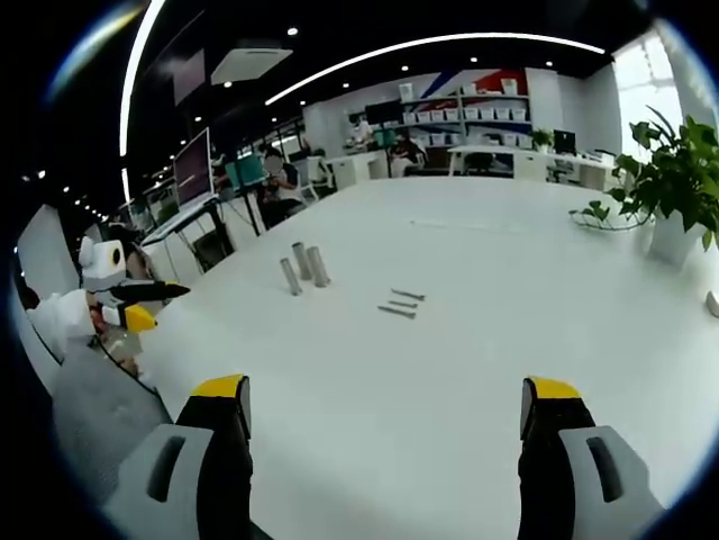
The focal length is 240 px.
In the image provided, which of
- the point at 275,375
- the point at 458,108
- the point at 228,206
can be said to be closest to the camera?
the point at 275,375

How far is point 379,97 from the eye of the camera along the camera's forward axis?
4.497m

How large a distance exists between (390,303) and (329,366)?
0.394ft

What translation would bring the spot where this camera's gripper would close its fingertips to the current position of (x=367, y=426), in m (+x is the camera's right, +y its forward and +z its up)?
(-0.009, 0.054, -0.070)

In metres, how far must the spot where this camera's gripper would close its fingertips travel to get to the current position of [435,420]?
0.092

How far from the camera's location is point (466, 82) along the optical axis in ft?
11.839

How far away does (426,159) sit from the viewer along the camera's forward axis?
4.458 metres

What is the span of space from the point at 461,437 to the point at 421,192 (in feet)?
2.503

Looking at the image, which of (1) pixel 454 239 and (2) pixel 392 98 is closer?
(1) pixel 454 239

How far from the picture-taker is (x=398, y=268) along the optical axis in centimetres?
39.3

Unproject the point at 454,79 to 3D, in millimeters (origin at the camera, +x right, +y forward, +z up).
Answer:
(1766, 3688, 4279)

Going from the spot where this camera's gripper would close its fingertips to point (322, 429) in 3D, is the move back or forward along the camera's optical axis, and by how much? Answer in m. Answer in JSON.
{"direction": "forward", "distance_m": 0.056}

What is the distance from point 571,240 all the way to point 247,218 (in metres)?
2.302

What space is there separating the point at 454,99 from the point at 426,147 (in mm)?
1335

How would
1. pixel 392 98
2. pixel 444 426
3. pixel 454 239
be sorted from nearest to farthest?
pixel 444 426
pixel 454 239
pixel 392 98

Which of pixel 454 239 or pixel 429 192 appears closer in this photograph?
pixel 454 239

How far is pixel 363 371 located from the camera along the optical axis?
9.18 inches

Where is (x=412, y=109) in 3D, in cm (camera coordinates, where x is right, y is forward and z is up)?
(88.5, 438.6, 371.7)

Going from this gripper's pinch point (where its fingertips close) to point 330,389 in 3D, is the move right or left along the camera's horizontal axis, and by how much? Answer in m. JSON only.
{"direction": "left", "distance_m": 0.047}

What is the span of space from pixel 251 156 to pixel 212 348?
1863mm

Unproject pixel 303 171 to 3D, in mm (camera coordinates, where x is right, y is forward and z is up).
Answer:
(-853, 2667, 1282)

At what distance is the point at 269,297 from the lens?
387mm

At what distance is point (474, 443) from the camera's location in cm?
14.5

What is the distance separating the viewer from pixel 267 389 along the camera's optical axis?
0.226m

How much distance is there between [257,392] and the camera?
0.223 metres

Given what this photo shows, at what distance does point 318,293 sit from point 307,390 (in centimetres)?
17.7

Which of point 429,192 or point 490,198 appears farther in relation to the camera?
point 429,192
